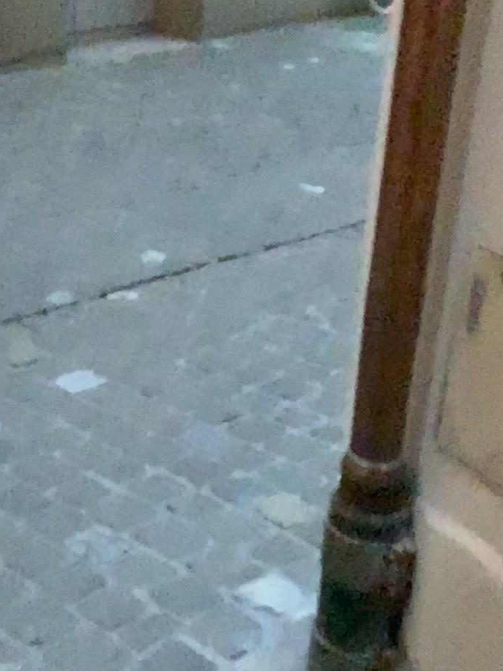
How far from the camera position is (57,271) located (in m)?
3.28

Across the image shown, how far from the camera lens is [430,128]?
141cm

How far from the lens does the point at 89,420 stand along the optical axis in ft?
8.01

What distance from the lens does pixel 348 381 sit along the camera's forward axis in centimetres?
263

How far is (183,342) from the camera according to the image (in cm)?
288

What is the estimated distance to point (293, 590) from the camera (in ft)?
6.28

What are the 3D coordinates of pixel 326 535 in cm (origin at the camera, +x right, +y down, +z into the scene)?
(11, 29, 167)

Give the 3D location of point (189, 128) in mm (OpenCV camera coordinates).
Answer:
(-271, -893, 4933)

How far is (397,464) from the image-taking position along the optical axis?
5.43ft

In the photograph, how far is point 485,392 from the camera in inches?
59.3

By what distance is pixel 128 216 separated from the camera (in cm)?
381

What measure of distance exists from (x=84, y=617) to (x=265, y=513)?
0.46 meters

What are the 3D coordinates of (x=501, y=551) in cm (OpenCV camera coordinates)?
(32, 28, 152)
